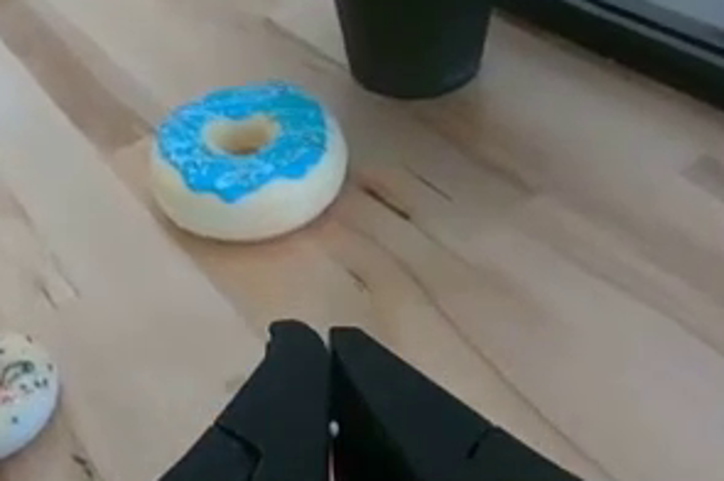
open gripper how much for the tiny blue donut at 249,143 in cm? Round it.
8 cm
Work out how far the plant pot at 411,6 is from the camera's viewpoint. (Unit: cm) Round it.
34 cm
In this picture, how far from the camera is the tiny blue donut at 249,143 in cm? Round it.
34 cm
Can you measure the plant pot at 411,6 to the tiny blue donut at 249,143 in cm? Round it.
9 cm
